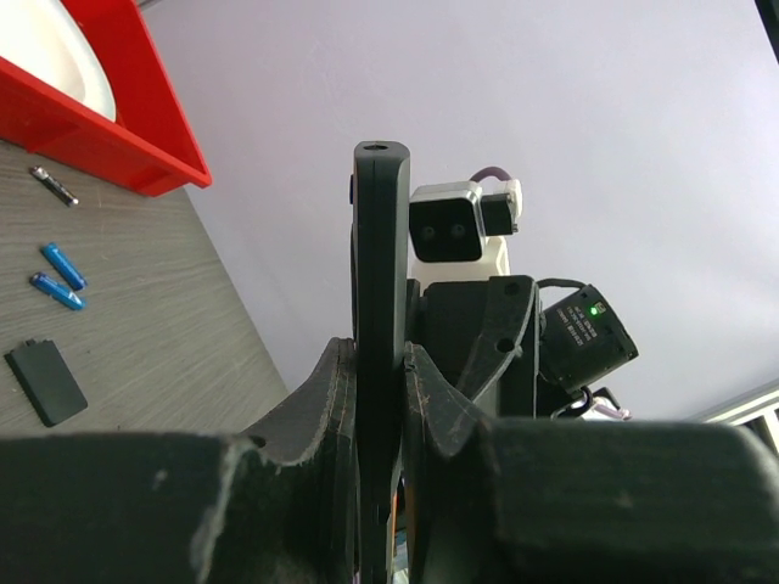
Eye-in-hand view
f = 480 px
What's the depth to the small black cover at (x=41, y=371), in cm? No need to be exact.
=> 32
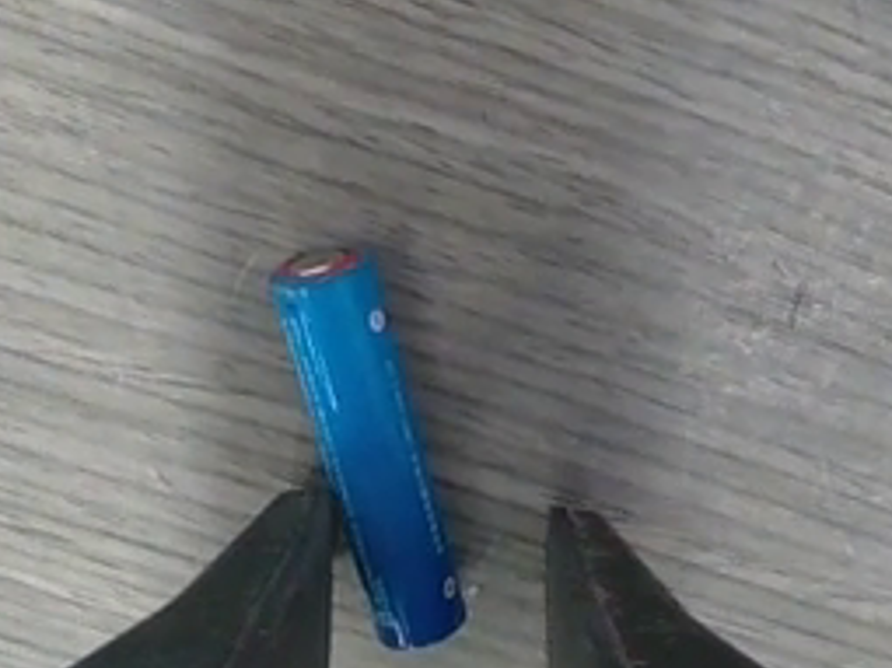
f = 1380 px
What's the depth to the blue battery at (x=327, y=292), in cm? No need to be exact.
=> 13
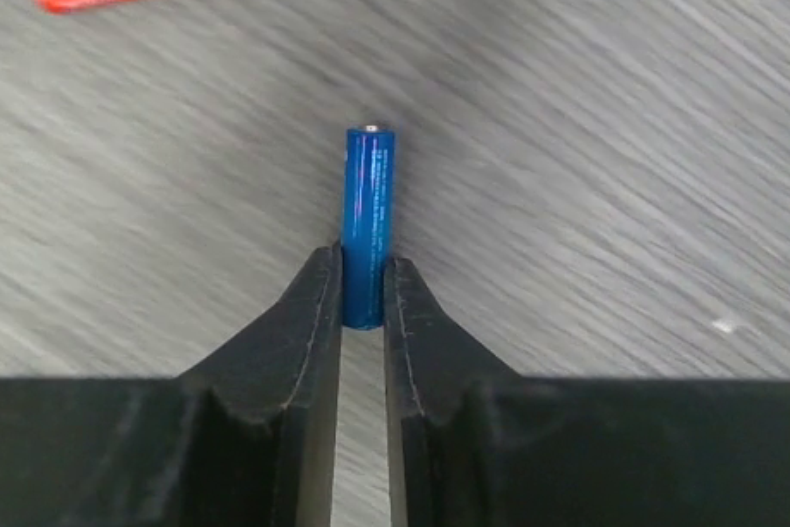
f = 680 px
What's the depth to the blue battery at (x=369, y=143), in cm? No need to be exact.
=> 14
